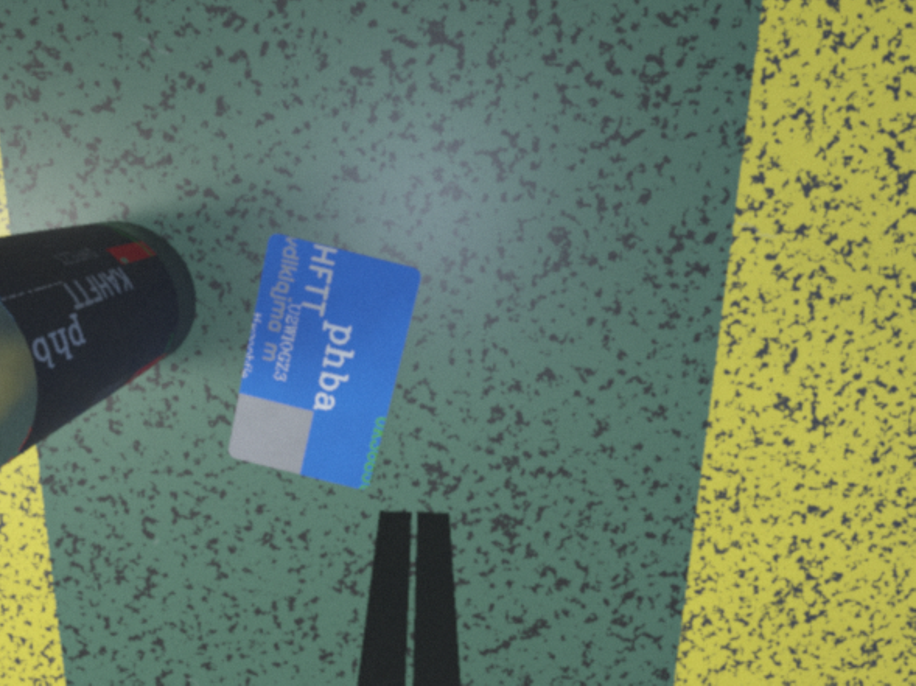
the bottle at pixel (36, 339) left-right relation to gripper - Left
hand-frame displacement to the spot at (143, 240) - Left: 0.090 m / up: 0.036 m / forward: 0.109 m
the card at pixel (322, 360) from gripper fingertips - 0.123 m
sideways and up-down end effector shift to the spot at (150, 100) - Left: 0.090 m / up: 0.081 m
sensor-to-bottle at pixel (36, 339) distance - 0.137 m
